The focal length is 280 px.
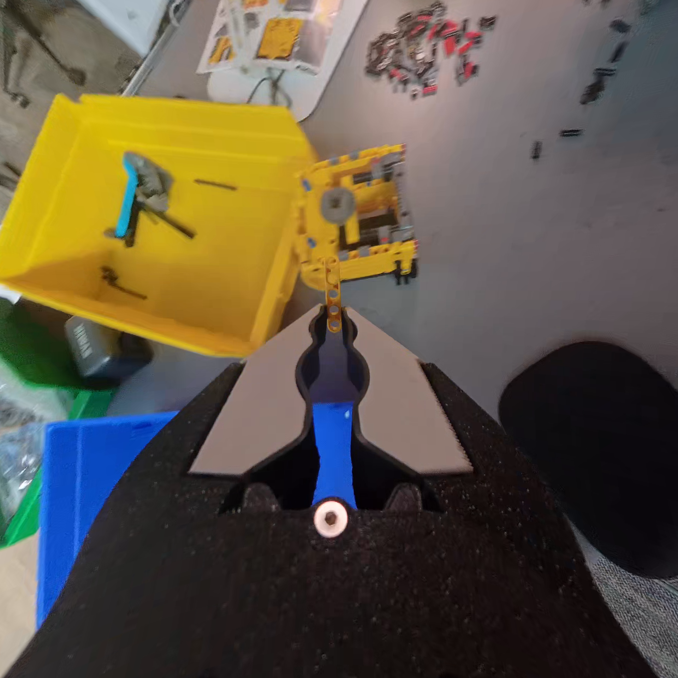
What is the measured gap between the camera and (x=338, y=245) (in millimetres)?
227

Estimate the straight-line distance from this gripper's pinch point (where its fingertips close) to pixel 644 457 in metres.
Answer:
0.28

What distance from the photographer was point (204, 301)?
0.35m

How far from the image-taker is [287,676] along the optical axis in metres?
0.04

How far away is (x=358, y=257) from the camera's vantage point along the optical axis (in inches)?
8.48

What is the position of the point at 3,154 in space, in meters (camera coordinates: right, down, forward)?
(-1.819, -1.000, 1.541)

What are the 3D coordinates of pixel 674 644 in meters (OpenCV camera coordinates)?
(0.869, 0.791, 0.736)

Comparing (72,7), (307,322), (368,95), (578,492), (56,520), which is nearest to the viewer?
(307,322)

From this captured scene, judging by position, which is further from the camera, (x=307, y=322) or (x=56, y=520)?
(x=56, y=520)

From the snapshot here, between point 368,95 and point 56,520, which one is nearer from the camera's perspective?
point 56,520

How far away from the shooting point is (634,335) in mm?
252

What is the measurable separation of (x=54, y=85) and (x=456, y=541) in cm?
249.9

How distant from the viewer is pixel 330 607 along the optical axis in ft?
0.14

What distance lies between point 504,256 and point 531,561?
29.5cm

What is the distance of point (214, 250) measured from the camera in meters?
0.36

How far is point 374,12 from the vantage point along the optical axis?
341mm

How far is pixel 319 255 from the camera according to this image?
0.742ft

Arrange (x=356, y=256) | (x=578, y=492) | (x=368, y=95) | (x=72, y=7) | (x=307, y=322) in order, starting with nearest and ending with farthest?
(x=307, y=322) → (x=356, y=256) → (x=578, y=492) → (x=368, y=95) → (x=72, y=7)

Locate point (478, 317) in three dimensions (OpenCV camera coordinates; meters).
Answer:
(0.140, -0.022, 0.284)

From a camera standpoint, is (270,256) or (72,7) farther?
(72,7)

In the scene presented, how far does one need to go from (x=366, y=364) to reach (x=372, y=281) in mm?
229

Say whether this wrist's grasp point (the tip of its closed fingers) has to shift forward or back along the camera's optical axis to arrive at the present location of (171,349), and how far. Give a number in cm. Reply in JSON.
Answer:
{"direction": "forward", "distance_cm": 21.1}

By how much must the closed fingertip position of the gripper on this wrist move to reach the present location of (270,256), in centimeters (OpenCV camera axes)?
(-8.2, -8.4, 18.7)

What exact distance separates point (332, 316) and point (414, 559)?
0.366 feet

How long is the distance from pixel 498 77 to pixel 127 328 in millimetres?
444

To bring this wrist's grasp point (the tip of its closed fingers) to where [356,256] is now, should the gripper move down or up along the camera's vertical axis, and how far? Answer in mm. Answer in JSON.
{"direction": "up", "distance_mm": 48}

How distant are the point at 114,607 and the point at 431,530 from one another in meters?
0.05
